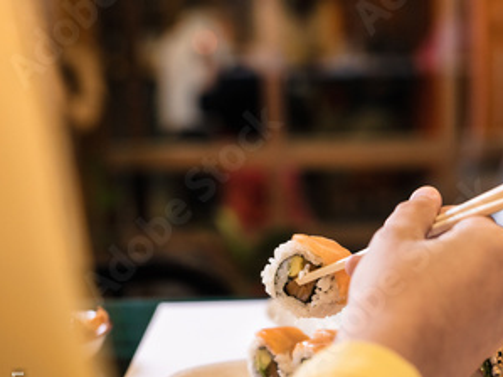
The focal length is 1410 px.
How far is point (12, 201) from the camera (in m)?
0.416
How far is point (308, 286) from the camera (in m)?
0.752
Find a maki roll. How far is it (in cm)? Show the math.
Pixel: (300, 265)
Endpoints: (276, 248), (342, 308)
Size in pixels = sqrt((342 - 276)^2 + (308 - 248)^2) = 89 px
Physical size: about 4.8 cm
Distance = focal length * physical size / size in pixels = 1410 * 4.8 / 89 = 76.0 cm
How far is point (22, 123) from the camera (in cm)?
41.0
